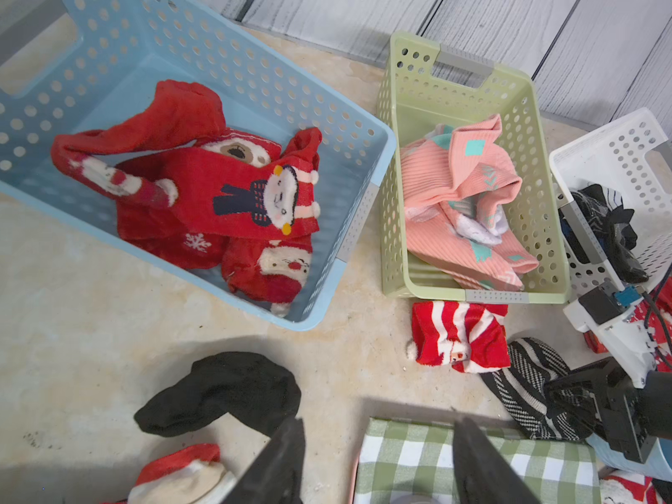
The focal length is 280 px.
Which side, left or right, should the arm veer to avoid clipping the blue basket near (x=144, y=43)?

Right

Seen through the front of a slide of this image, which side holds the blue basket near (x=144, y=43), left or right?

Left

